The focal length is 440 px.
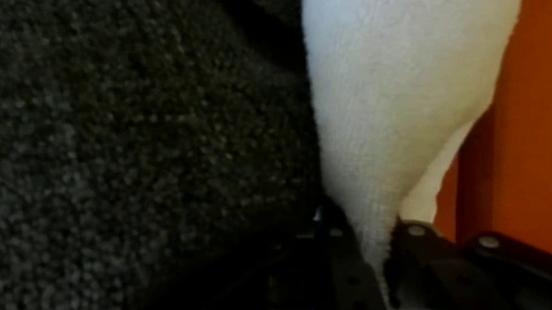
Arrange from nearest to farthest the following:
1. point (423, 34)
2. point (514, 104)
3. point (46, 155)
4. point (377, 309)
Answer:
point (377, 309) < point (46, 155) < point (423, 34) < point (514, 104)

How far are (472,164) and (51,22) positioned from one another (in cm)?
35.1

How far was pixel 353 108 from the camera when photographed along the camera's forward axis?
6.21 inches

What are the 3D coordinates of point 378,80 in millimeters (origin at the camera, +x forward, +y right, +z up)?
(155, 36, 26)

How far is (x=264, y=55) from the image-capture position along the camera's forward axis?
172 millimetres

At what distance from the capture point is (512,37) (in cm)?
33.6

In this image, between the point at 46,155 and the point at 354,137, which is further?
the point at 354,137

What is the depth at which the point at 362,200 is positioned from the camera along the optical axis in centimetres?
15.4

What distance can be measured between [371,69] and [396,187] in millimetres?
43

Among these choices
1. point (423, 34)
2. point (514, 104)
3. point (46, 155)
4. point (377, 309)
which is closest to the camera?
point (377, 309)

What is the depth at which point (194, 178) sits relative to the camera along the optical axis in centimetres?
12.3

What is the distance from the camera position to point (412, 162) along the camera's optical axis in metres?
0.154

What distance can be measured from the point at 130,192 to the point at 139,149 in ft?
0.040

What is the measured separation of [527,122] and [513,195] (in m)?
0.065

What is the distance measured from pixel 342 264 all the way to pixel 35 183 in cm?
7.7

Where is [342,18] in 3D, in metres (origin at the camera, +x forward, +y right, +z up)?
(0.158, 0.024, 0.049)

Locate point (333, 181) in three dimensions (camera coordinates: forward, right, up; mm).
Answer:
(162, 21, -10)

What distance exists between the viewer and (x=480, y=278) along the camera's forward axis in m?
0.098

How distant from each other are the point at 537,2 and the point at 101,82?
33.6 centimetres

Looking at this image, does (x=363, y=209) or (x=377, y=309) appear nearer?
(x=377, y=309)

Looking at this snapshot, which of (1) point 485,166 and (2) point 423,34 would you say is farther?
(1) point 485,166

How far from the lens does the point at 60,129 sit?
113mm

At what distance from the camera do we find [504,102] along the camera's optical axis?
1.157 ft
